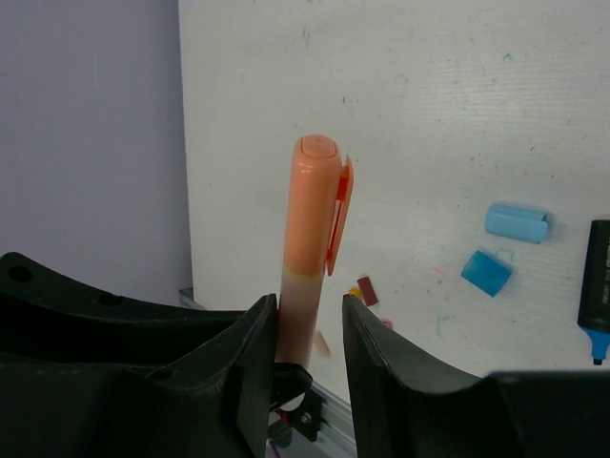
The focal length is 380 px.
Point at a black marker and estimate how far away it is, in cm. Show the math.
Position in the image: (594, 314)
Endpoints: (593, 221), (593, 361)
Apparent size = 361 - 221 = 140 px
Real size ≈ 9.5 cm
Distance from the camera = focal length · real size / apparent size = 380 · 9.5 / 140 = 25.8 cm
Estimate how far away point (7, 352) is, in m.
0.13
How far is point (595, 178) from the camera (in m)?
0.25
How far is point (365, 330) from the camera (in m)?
0.11
